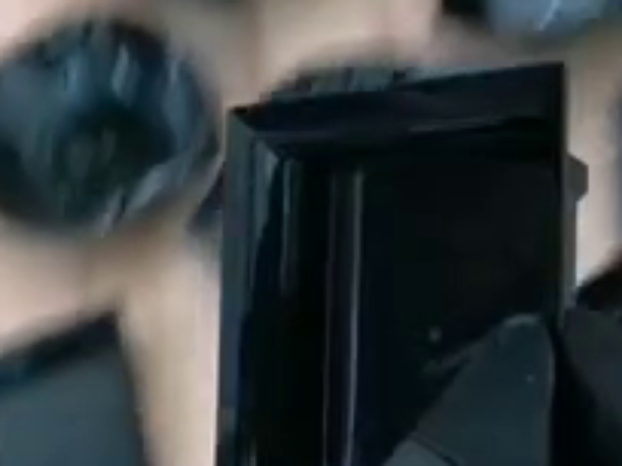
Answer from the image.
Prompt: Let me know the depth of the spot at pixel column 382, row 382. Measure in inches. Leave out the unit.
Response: 5.2

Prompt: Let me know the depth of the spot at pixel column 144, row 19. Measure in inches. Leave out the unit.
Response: 14.1

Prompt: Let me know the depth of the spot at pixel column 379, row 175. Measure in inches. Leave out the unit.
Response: 5.4

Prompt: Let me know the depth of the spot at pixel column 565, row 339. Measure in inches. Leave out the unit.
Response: 3.7

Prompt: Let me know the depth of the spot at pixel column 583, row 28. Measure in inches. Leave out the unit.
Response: 12.2

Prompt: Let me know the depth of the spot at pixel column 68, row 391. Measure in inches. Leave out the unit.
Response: 12.6

